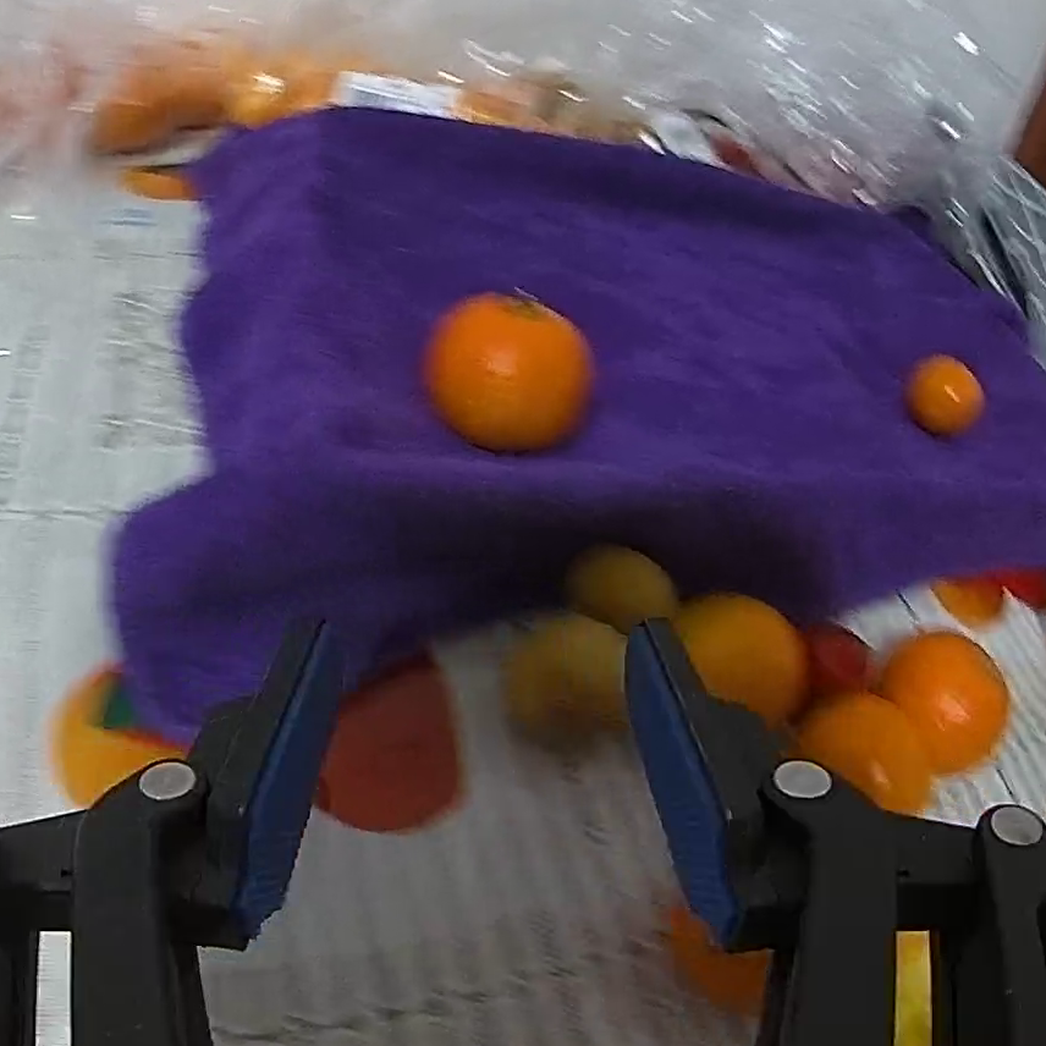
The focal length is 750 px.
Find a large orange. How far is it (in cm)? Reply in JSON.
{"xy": [505, 361], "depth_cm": 18.6}
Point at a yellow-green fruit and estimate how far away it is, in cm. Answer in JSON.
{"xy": [614, 587], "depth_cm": 16.0}
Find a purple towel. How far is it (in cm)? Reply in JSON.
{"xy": [755, 328], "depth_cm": 29.4}
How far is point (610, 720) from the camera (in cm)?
14.5
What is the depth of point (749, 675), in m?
0.146
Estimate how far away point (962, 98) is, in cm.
35.1
